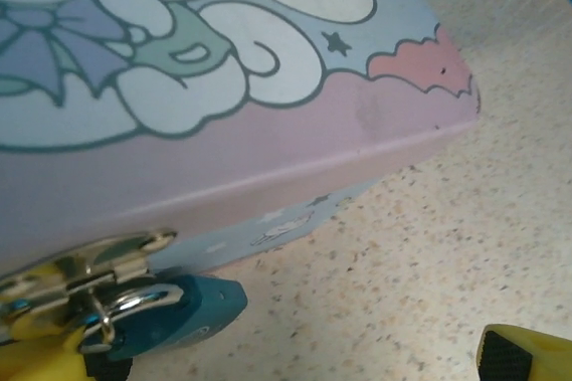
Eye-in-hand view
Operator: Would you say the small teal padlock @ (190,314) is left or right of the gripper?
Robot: left
